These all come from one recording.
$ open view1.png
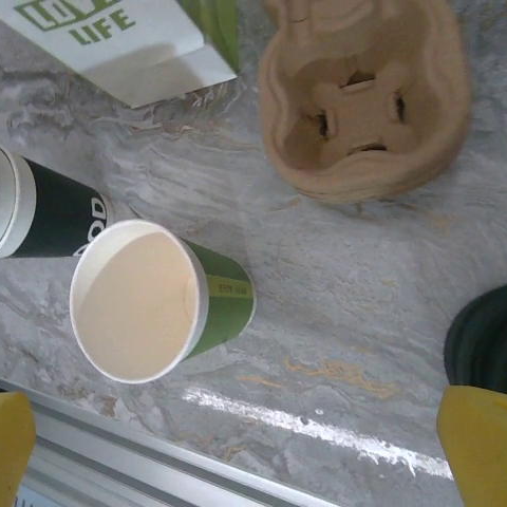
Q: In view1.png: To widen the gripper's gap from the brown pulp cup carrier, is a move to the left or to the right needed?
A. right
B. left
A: B. left
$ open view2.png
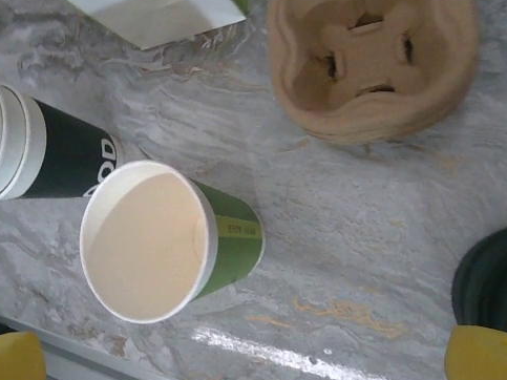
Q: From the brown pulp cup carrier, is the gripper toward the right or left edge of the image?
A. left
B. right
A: A. left
